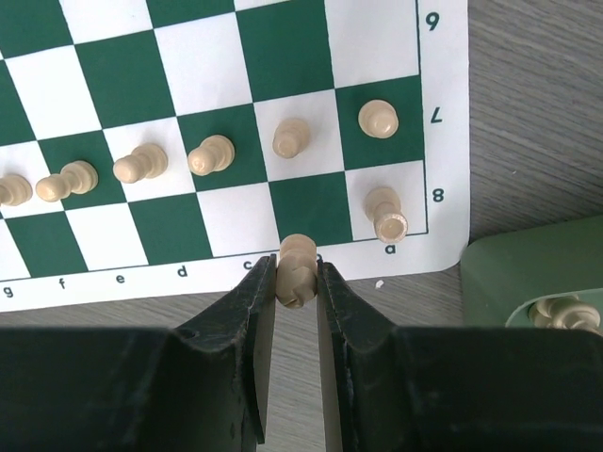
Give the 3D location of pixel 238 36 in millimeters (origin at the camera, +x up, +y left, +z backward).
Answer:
(80, 27, -156)

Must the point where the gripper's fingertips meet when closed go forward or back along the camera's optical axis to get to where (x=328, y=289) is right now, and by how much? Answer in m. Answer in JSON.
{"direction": "back", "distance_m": 0.041}

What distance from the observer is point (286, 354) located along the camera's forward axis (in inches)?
8.56

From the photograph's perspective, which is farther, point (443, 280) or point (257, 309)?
point (443, 280)

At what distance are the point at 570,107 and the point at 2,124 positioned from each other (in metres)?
0.262

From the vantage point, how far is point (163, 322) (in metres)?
0.216

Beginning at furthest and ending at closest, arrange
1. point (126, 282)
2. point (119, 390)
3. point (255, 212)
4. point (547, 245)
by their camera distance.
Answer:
point (126, 282), point (255, 212), point (547, 245), point (119, 390)

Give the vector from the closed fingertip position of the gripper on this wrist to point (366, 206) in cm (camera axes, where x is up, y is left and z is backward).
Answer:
(2.7, -3.3, -2.6)

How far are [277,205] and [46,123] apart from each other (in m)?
0.118

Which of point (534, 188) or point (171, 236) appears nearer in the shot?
point (534, 188)

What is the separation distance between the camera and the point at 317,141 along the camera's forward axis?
0.169 metres

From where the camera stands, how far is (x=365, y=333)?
76 mm

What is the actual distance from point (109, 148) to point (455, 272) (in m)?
0.184

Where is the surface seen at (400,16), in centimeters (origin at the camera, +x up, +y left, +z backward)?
(8.5, -4.0, -14.8)

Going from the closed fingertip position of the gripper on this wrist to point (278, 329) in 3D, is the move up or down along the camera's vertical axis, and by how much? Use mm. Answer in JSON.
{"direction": "down", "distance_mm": 41}

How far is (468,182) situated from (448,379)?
0.157m

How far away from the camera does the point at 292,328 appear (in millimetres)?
210

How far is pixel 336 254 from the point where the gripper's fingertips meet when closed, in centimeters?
4.5

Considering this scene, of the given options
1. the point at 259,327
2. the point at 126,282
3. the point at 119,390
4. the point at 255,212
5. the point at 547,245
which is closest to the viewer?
the point at 119,390

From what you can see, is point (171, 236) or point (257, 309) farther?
point (171, 236)

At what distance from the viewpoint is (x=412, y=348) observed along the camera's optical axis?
3.3 cm

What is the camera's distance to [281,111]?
0.166 meters

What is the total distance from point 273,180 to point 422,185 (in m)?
0.070

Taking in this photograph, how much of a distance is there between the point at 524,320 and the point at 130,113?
224 millimetres

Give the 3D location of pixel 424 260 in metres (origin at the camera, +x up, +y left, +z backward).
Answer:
(-0.018, -0.062, -0.187)

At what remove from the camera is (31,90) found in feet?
0.561

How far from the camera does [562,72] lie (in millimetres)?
152
